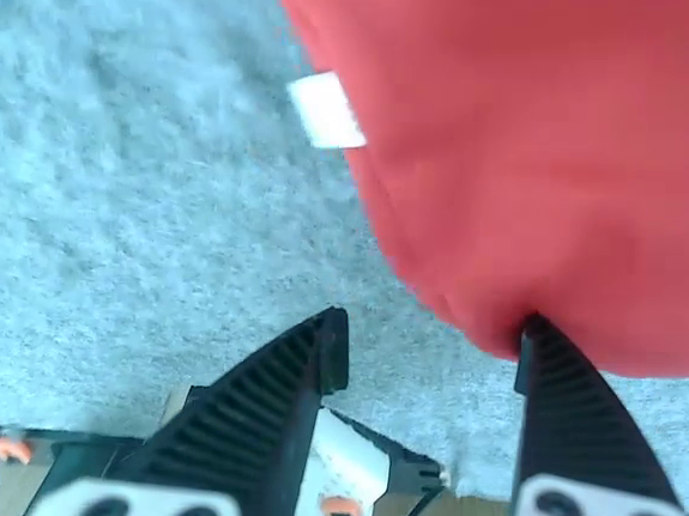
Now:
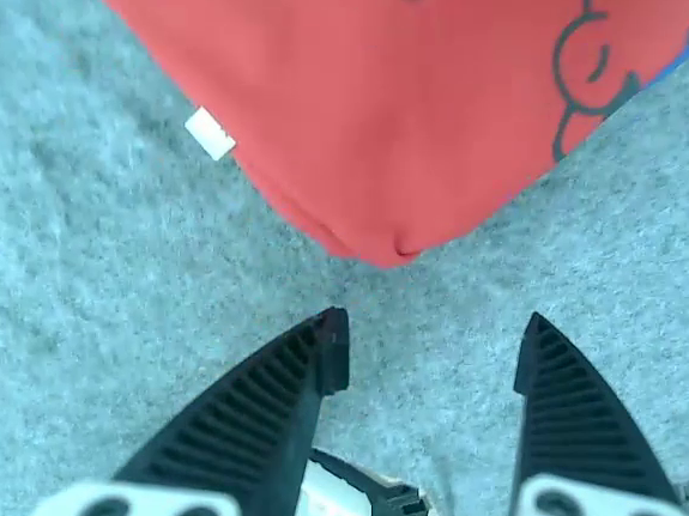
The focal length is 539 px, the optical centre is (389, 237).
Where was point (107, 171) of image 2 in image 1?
[184, 112]
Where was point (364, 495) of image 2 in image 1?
[387, 456]
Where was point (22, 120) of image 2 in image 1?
[77, 18]
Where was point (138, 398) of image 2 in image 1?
[175, 333]
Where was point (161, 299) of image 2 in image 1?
[221, 259]
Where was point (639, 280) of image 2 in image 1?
out of view
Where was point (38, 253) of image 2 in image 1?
[81, 177]
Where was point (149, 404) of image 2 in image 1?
[186, 340]
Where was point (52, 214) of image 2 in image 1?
[103, 143]
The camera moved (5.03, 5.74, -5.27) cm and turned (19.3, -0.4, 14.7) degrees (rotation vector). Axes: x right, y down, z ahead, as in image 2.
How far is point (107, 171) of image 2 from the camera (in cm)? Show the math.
In image 1: (184, 112)
Lens distortion: small
Without the rotation = (184, 112) rotated by (-19.3, 0.4, -14.7) degrees = (188, 349)
Shift in y = 349 − 171 = 178 px
Pixels from centre = 349 − 237 = 112 px
Depth = (focal length × move down − pixels from centre × move ahead) ÷ shift = (539 × 5.74 − 112 × (-5.27)) ÷ 178 = (3093.86 − (-590.24)) ÷ 178 = 3684.1 ÷ 178 = 20.7 cm
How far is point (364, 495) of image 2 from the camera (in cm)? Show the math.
In image 1: (387, 456)
Lens distortion: small
Without the rotation = (387, 456) rotated by (-19.3, 0.4, -14.7) degrees = (486, 701)
Shift in y = 701 − 495 = 206 px
Pixels from centre = 701 − 237 = 464 px
Depth = (focal length × move down − pixels from centre × move ahead) ÷ shift = (539 × 5.74 − 464 × (-5.27)) ÷ 206 = (3093.86 − (-2445.28)) ÷ 206 = 5539.14 ÷ 206 = 26.9 cm
